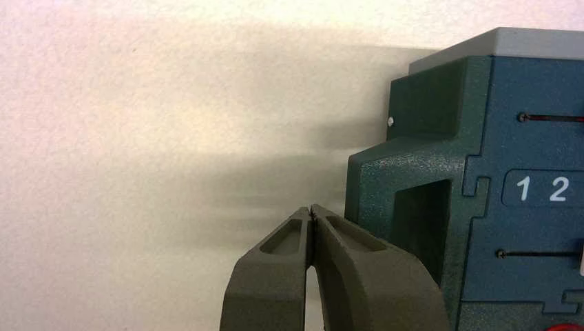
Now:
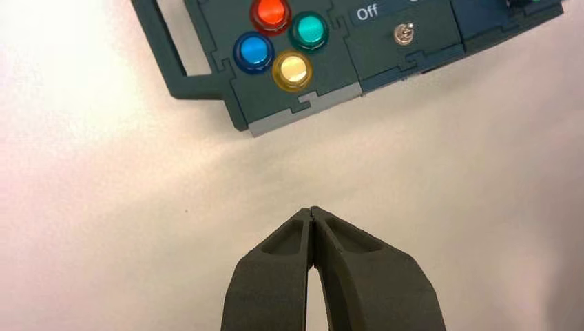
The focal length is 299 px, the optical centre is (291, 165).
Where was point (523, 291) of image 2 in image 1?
out of view
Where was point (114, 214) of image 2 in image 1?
[232, 174]
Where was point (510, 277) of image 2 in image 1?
out of view
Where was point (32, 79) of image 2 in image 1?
out of view
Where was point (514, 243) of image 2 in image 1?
out of view
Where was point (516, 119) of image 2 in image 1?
out of view
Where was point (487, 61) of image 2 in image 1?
out of view
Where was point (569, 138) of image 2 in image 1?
out of view
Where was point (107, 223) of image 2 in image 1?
[217, 181]
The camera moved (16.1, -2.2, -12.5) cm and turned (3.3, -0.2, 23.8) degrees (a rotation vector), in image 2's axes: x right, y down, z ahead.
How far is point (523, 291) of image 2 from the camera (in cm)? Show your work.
Match in image 1: out of view, so can't triangulate
Depth by eye ≈ 38.8 cm
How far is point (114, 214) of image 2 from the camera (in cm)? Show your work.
Match in image 1: (232, 174)
Lens distortion: small
Without the rotation = (232, 174) rotated by (-3.3, 0.2, -23.8) degrees = (245, 214)
Shift in x = 245 − 114 = 131 px
Pixels from centre = 245 − 291 = -46 px
Depth = (focal length × move right − pixels from centre × move ahead) ÷ shift = (299 × 16.1 − (-46) × (-12.5)) ÷ 131 = (4813.9 − 575) ÷ 131 = 4238.9 ÷ 131 = 32.4 cm
